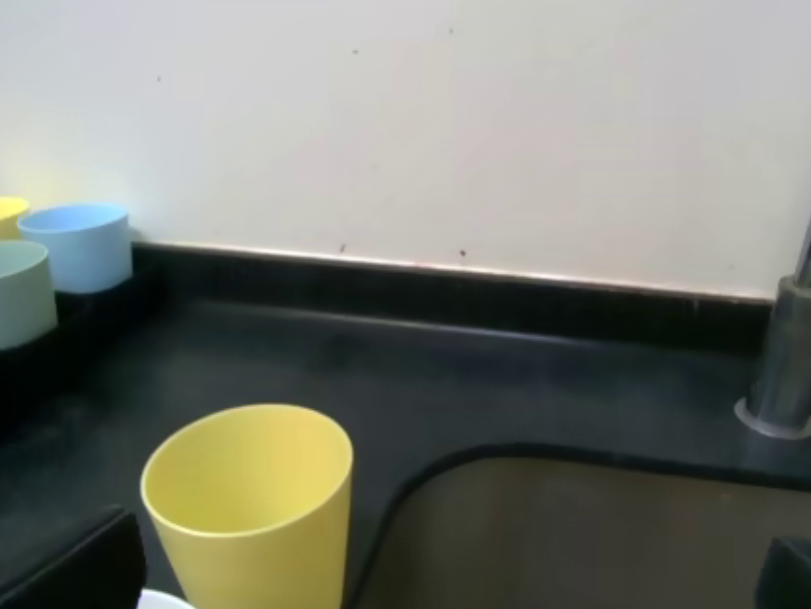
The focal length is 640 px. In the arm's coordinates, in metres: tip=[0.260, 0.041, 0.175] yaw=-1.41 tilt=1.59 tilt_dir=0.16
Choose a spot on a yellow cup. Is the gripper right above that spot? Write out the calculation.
Yellow cup: pixel (247, 473)
Going straight down, the gripper lands: below the picture
Error right in the picture ≈ -0.092 m
Error up in the picture ≈ 0.143 m
Picture right, in the arm's axes = (cos(yaw), sin(yaw)) = (cos(-1.41), sin(-1.41)) = (0.160, -0.987)
Picture up, in the arm's axes = (-sin(yaw), cos(yaw)) = (0.987, 0.160)
Move = error right × picture right + error up × picture up = -0.092 × (0.160, -0.987) + 0.143 × (0.987, 0.160) = (0.126, 0.114) m
Goal = tip + move = (0.260, 0.041) + (0.126, 0.114) = (0.386, 0.155) m
Length of the move = √(0.126² + 0.114²) = 0.170 m
Lined up (within 0.02 m)? 0.170 ≥ 0.02, so no
